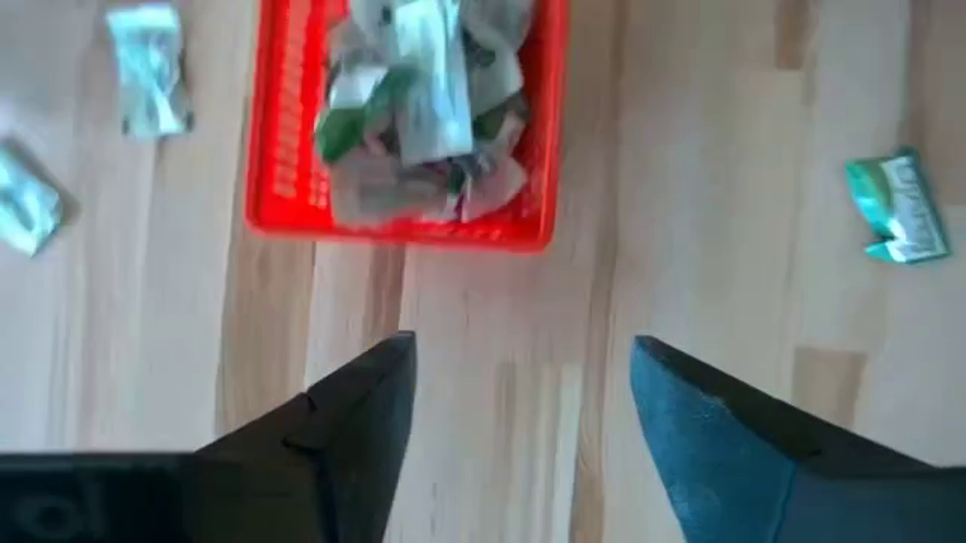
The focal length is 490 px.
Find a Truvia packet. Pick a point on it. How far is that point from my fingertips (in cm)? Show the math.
Where the fingertips would meet: pixel (532, 361), depth ≈ 11.0 cm
Truvia packet: pixel (886, 180), depth ≈ 21.0 cm
Forward = object depth - fingertip depth = 21.0 - 11.0 = 10.0 cm
Right of the fingertips ≈ 16.4 cm
Down from the fingertips ≈ -6.1 cm
Total distance = √(forward² + right² + down²) = √(10.0² + 16.4² + (-6.1)²) = 20.2 cm
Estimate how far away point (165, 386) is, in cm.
24.0
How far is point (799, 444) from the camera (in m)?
0.06
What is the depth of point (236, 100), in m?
0.24
